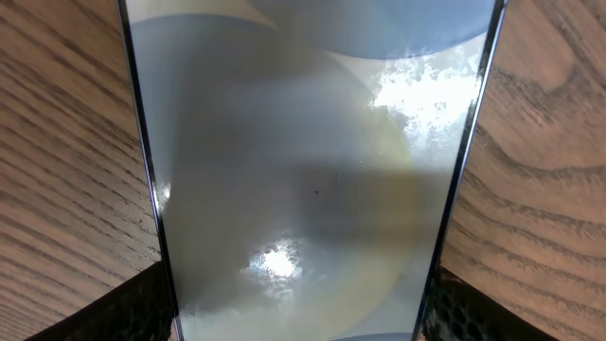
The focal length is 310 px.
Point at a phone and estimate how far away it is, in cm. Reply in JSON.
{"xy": [308, 98], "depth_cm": 7.2}
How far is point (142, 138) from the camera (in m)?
0.080
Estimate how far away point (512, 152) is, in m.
0.081
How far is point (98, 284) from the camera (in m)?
0.101
